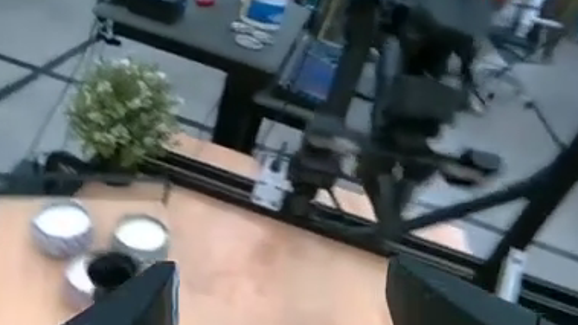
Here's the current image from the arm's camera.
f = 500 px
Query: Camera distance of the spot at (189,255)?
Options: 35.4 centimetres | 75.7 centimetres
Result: 75.7 centimetres
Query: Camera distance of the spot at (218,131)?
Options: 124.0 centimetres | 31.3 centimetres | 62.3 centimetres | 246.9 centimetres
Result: 124.0 centimetres
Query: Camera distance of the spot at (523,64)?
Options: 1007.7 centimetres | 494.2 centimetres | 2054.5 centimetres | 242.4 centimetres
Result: 494.2 centimetres
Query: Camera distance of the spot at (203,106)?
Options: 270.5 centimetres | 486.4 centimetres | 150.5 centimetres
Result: 270.5 centimetres
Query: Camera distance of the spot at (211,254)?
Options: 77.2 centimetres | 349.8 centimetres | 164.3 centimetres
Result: 77.2 centimetres
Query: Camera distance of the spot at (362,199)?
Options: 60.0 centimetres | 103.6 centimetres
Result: 103.6 centimetres
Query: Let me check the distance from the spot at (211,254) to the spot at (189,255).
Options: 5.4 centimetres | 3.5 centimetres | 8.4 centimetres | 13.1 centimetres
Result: 3.5 centimetres
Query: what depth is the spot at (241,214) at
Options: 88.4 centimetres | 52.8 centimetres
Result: 88.4 centimetres
